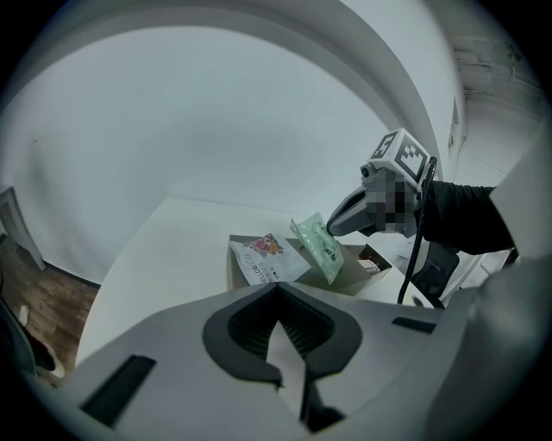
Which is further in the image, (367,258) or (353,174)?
(353,174)

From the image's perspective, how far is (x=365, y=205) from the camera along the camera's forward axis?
0.152 meters

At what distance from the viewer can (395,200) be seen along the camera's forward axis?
0.441 feet

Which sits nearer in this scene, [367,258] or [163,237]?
[163,237]

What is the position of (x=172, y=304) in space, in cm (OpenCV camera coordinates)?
(-14.5, 12.0, 13.4)

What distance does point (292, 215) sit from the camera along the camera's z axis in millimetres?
524

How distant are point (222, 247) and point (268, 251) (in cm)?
13.5

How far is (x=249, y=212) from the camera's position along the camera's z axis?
17.28 inches

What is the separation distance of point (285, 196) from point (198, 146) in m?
0.352

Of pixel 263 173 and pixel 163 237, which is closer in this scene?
pixel 163 237

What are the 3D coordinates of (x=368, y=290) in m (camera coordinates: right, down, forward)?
(0.240, 0.186, 0.273)

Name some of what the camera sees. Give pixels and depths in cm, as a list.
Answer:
- open brown box (355, 276): 19.7 cm
- green packet (319, 249): 18.5 cm
- white packet (266, 259): 16.2 cm

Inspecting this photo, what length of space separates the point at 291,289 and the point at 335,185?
574 mm

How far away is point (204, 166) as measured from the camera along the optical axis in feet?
1.197

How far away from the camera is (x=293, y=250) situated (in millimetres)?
205

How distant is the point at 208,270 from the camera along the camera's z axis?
0.676 ft

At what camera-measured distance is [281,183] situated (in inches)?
18.76

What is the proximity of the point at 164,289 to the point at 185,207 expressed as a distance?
26.7 centimetres
